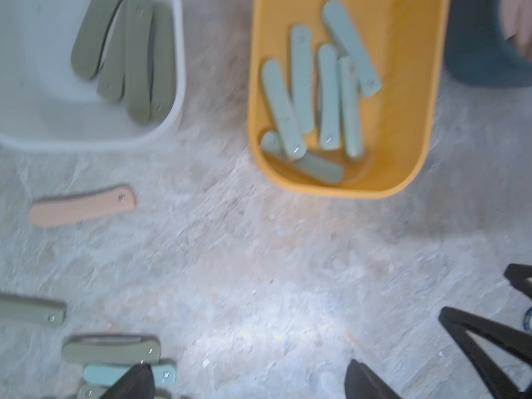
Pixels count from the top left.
[request] From the wrist camera, does the yellow box at <403, 95> show up left or right of the gripper? Use a full sentence.
[reply] To bring the tool in line with the yellow box at <403, 95>, nudge it right.
[request] How far into the scene is the yellow box at <403, 95>, counting from the camera? In inches, please. Use a full sentence.
[reply] The camera depth at the yellow box at <403, 95> is 9.6 inches.
[request] To center the gripper's aim on the yellow box at <403, 95>, which vertical direction in the camera picture? Use a full sentence.
[reply] To face the yellow box at <403, 95> head-on, the arm should shift in its camera frame up.
